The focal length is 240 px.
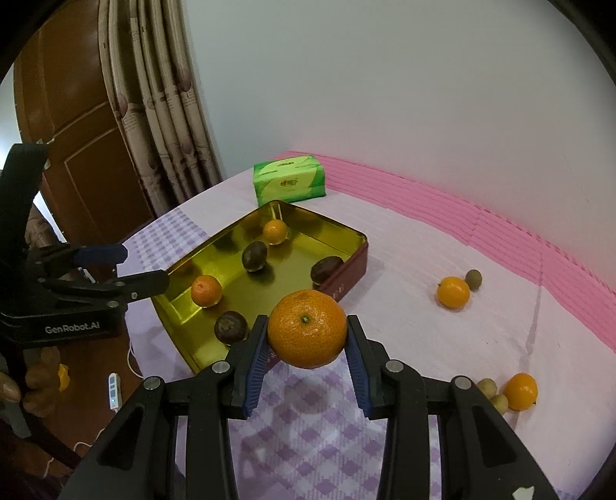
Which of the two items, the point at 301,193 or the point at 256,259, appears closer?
the point at 256,259

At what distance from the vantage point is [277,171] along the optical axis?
0.41 metres

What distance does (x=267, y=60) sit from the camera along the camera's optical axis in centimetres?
51.5

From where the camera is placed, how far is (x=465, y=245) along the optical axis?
30.3 cm

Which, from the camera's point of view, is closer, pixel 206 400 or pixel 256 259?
pixel 206 400

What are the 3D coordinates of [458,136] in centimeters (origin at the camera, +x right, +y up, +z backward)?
(28.8, 23.5, -33.2)

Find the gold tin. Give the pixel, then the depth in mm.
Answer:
(181, 304), 290 mm

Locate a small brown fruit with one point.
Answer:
(474, 278)

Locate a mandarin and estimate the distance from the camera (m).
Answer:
(307,329), 0.099 m

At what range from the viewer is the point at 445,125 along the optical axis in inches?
13.34

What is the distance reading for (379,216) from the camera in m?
0.38

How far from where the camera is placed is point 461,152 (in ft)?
1.15

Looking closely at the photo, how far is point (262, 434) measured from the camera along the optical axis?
0.545ft

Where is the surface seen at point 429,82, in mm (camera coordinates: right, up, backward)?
(230, 334, -302)

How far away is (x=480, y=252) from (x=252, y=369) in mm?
360

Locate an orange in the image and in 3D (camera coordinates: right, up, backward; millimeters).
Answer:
(453, 292), at (162, -35, -222)

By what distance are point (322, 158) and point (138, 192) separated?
3.362ft

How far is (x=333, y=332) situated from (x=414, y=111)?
1.542 feet

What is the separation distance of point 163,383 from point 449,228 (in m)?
0.41

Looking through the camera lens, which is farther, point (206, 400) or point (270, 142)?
point (270, 142)

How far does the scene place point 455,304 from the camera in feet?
0.73
